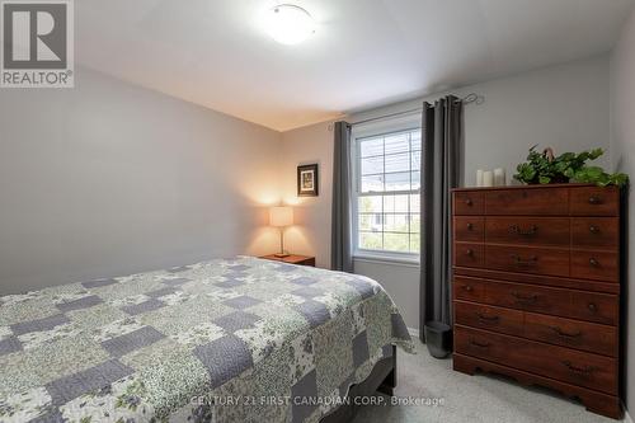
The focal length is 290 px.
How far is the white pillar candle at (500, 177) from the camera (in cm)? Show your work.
Edge pixels: (499, 167), (499, 186)
Physical span ≈ 14.8 cm
Span in pixels = 186 - 167 = 19 px
Distance from the camera = focal length * physical span / span in pixels = 290 * 14.8 / 19 = 225.9 cm
